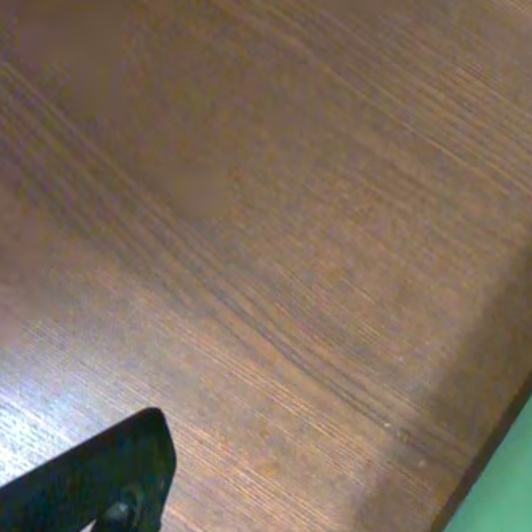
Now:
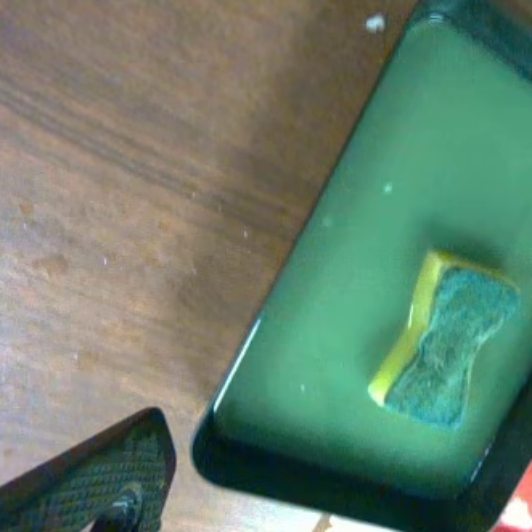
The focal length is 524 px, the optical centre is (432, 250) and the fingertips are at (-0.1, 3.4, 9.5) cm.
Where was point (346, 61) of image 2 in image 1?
[524, 326]
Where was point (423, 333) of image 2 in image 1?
out of view
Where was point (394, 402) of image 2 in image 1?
out of view
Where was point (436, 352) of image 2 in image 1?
out of view
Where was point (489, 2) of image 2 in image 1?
out of view
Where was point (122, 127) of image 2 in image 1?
[344, 365]
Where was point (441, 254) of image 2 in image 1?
out of view
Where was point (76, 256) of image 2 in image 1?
[288, 465]
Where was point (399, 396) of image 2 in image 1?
out of view
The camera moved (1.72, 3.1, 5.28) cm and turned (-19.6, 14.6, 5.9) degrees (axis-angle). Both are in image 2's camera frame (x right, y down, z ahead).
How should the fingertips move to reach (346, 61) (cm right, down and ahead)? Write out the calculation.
Match in image 1: (524, 326)
Lens distortion: small
Without the rotation = (524, 326) rotated by (19.6, -14.6, -5.9) degrees = (387, 141)
Disparity in y = 141 − 61 = 80 px
Pixels from centre = 141 − 250 = -109 px
Depth = (focal length × move down − pixels from centre × move ahead) ÷ disparity = (524 × 3.1 − (-109) × 5.28) ÷ 80 = (1624.4 − (-575.52)) ÷ 80 = 2199.92 ÷ 80 = 27.5 cm
Right of the camera = (x − centre x) × depth ÷ focal length = (346 − 432) × 27.5 ÷ 524 = -4.5 cm
Down from the camera = (y − centre y) × depth ÷ focal length = (61 − 250) × 27.5 ÷ 524 = -9.9 cm
From the fingertips = (right, down, depth) − fingertips = (-4.5, -9.9, 27.5) − (-0.1, 3.4, 9.5) = (-4.4, -13.3, 18.0) cm
Between the fingers? no
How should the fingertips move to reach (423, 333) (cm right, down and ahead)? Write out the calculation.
Match in image 1: out of view, so can't triangulate
Estimated depth ≈ 29.3 cm
Right of the camera = (x − centre x) × depth ÷ focal length = (423 − 432) × 29.3 ÷ 524 = -0.5 cm
Down from the camera = (y − centre y) × depth ÷ focal length = (333 − 250) × 29.3 ÷ 524 = 4.6 cm
From the fingertips = (right, down, depth) − fingertips = (-0.5, 4.6, 29.3) − (-0.1, 3.4, 9.5) = (-0.4, 1.2, 19.8) cm
Between the fingers? no
